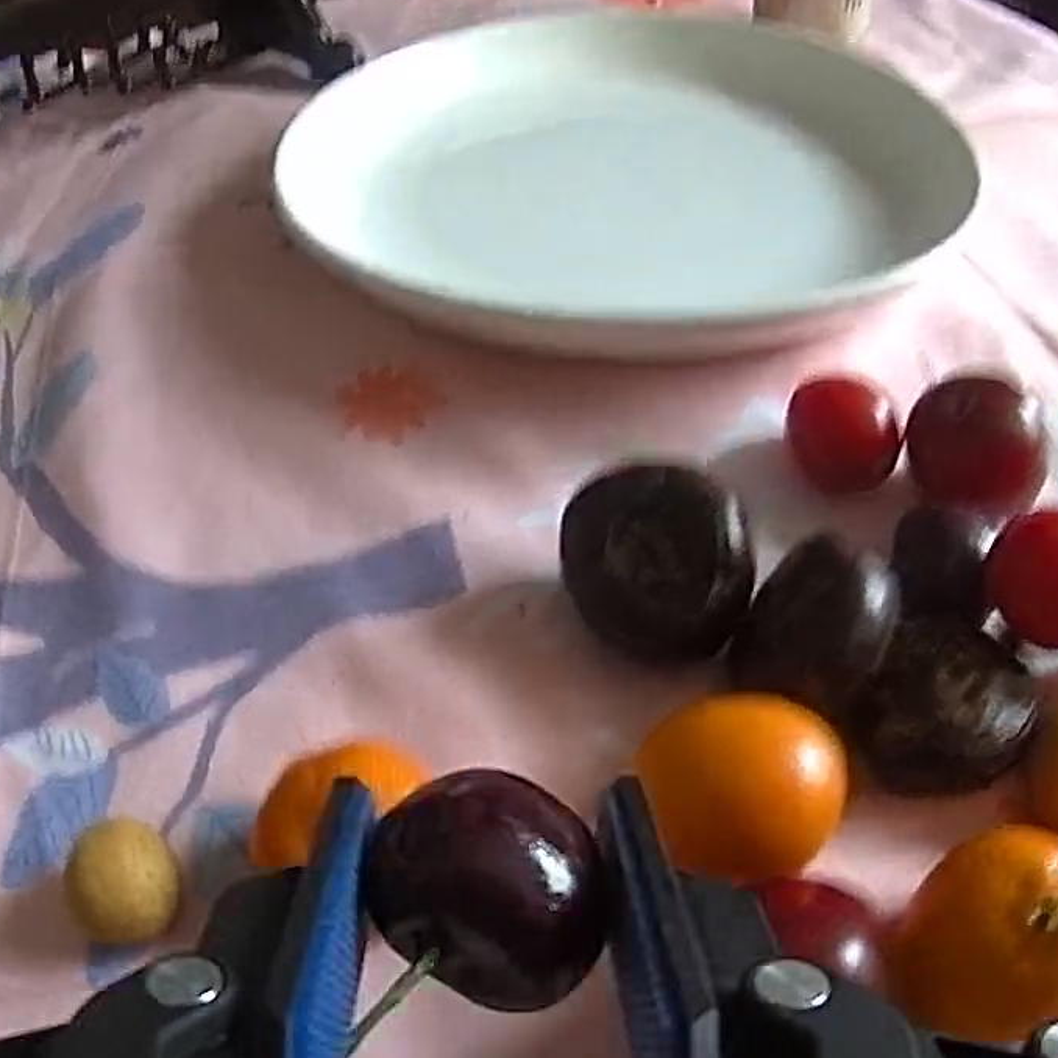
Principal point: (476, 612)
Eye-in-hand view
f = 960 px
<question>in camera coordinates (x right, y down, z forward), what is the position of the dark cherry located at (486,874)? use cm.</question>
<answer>(0.0, 3.6, 10.4)</answer>
